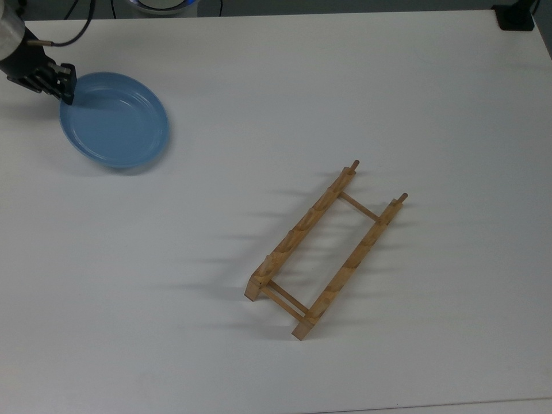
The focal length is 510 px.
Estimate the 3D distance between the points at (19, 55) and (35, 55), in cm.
2.9
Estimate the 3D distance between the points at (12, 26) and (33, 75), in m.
0.122
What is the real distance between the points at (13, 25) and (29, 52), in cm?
5.1
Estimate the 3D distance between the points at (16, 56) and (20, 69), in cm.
2.6
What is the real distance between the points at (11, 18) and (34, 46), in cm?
6.3
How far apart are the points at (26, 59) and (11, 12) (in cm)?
7.1
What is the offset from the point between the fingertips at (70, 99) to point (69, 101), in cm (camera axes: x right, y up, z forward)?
0.3, -0.8, -1.8
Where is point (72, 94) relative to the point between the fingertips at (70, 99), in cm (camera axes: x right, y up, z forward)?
1.0, 0.5, -2.2
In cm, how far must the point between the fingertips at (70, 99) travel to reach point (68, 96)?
2.8
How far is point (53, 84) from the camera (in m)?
0.853
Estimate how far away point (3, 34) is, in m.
0.713
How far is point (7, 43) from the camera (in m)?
0.727
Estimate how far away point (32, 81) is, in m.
0.844
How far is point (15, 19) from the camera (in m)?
0.727
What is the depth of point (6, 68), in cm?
77.5
